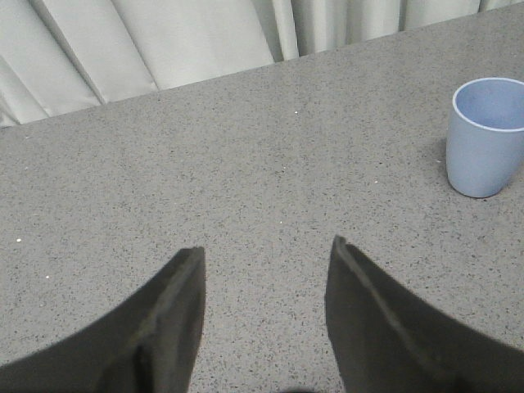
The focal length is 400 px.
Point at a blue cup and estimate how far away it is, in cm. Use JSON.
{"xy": [485, 135], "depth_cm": 34.7}
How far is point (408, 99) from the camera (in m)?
0.55
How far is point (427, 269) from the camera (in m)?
0.38
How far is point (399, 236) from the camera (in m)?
0.41
